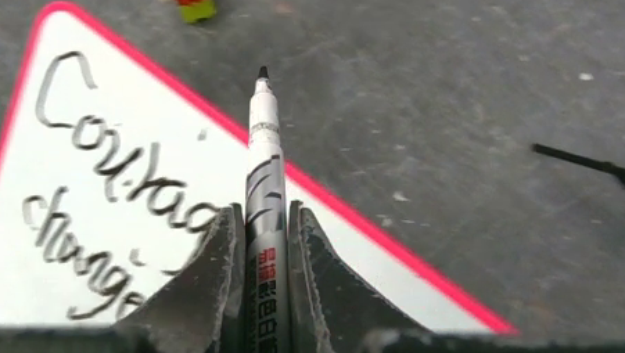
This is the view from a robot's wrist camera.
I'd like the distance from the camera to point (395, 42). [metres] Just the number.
0.572
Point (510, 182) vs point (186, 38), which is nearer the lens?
point (510, 182)
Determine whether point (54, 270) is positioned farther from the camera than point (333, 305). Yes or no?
yes
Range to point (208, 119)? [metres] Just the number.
0.309
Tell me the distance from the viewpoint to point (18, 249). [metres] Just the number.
0.400
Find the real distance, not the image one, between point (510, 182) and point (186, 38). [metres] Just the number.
0.336
